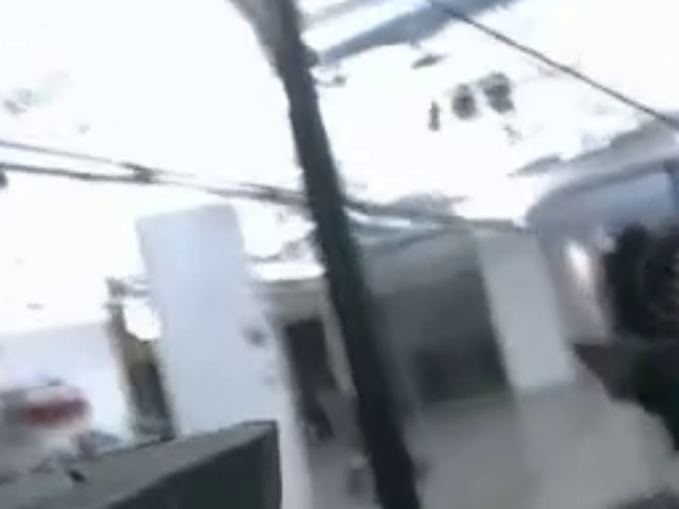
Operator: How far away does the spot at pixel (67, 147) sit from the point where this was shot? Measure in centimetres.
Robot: About 405.8 centimetres.
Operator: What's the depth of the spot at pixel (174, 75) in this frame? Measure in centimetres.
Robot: 397.3 centimetres, roughly.
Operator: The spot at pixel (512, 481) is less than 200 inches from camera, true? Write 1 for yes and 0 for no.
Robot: 1
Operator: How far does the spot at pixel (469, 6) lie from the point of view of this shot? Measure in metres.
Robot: I'd estimate 3.805 metres.
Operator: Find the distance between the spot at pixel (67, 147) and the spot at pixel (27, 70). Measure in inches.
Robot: Somewhere around 16.4 inches.
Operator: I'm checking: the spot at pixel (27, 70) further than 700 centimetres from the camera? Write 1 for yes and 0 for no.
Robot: 0
